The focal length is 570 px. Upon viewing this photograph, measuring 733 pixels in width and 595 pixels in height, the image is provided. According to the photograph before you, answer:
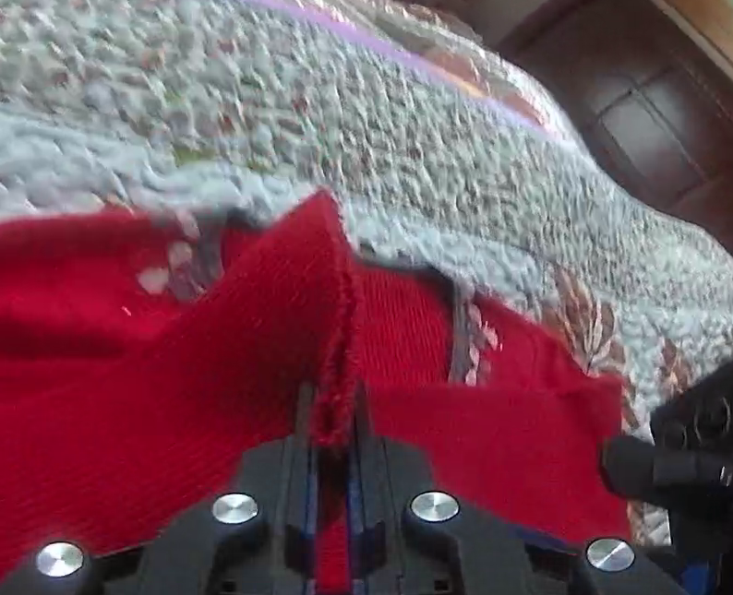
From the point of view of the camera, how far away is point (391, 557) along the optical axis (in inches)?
2.94

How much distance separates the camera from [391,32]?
1.214 meters

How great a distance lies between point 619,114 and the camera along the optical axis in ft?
4.515

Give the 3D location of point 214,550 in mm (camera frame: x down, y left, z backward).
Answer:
(34, 20, -69)

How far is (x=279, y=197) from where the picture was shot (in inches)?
12.07

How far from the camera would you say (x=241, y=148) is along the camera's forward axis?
0.311m

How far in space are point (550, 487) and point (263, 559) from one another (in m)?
0.298

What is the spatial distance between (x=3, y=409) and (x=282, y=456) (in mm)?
133

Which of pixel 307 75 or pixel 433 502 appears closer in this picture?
pixel 433 502

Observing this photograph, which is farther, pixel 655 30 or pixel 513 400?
pixel 655 30

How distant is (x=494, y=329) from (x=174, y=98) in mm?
247

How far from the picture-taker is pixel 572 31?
60.00 inches

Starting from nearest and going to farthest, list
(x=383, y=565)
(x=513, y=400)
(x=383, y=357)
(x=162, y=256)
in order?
(x=383, y=565) < (x=162, y=256) < (x=383, y=357) < (x=513, y=400)

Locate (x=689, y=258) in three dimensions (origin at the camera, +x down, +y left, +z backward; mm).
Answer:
(-47, -464, -719)

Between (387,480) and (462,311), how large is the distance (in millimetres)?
268

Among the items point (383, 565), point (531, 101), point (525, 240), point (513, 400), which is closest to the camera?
point (383, 565)

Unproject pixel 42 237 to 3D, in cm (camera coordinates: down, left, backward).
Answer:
(-2.3, 13.5, -20.8)

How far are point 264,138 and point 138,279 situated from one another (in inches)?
5.13

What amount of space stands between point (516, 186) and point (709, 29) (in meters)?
1.368

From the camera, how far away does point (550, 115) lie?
1.274 metres

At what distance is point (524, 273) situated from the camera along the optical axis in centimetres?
42.6

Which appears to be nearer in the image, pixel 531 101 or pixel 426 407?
pixel 426 407

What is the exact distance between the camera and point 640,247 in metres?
0.671
